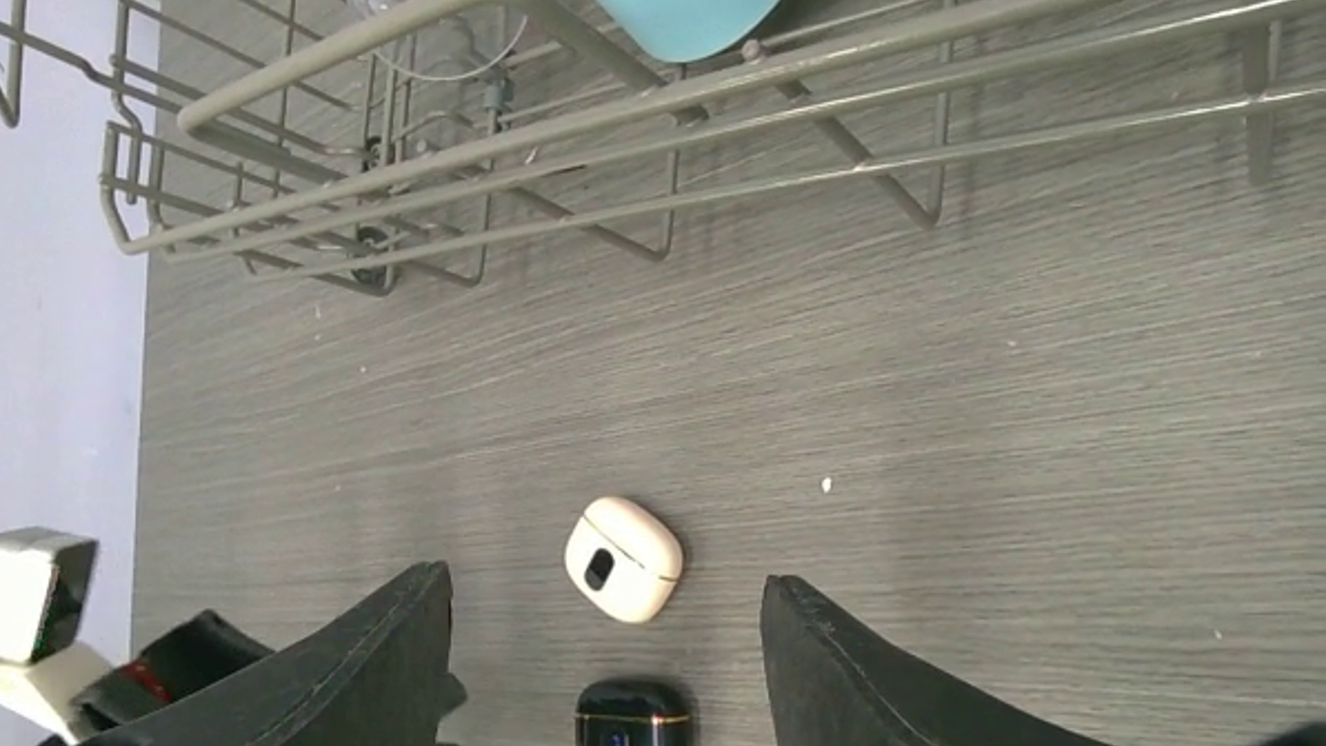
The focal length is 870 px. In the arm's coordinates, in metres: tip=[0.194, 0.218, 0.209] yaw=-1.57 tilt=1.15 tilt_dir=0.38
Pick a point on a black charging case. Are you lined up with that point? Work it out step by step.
Black charging case: at (631, 720)
Going straight down, the gripper lands at: (966, 610)
Offset right in the image: about -0.125 m
Offset up in the image: about -0.044 m
Image right, in the arm's axes = (cos(yaw), sin(yaw)) = (cos(-1.57), sin(-1.57)) = (0.001, -1.000)
Image up, in the arm's axes = (-sin(yaw), cos(yaw)) = (1.000, 0.001)
Move = offset right * image right + offset up * image up = -0.125 * (0.001, -1.000) + (-0.044) * (1.000, 0.001) = (-0.044, 0.125) m
New position = tip + move = (0.194, 0.218) + (-0.044, 0.125) = (0.150, 0.343) m
Length of the move = sqrt((-0.044)^2 + 0.125^2) = 0.133 m
Lined up (within 0.02 m)? 0.133 >= 0.02, so no
